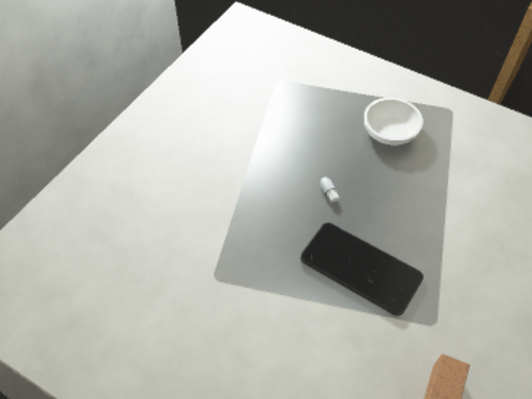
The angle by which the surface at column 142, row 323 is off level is 0 deg.
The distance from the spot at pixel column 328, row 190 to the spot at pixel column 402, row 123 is 7.2 in.
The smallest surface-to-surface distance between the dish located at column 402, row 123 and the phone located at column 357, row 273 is 6.3 in.
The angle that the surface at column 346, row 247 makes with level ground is 0 deg.
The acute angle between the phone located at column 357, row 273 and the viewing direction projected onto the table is 56 deg.
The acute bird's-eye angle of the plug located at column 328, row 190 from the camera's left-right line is 68 deg.
